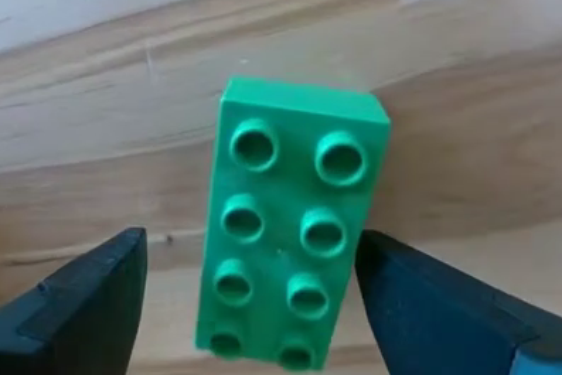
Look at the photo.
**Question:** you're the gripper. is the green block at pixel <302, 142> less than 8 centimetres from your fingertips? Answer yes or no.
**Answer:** Yes

